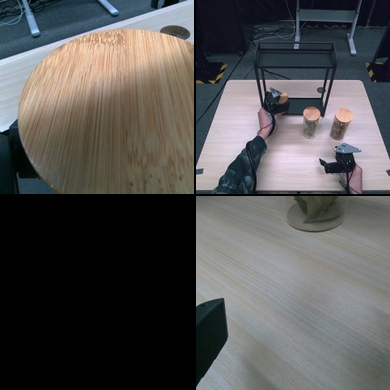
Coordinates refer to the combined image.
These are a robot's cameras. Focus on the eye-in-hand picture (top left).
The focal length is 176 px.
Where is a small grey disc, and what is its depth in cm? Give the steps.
Pixel: (177, 31)
Endpoints: (163, 27), (190, 35)
Apparent span = √((190 - 163)² + (35 - 27)²) = 28 px
Physical span ≈ 4.9 cm
Depth = focal length · physical span / apparent span = 176 · 4.9 / 28 = 30.8 cm
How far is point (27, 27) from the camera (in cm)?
155.3
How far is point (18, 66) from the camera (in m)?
0.27
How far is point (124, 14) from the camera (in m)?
1.60
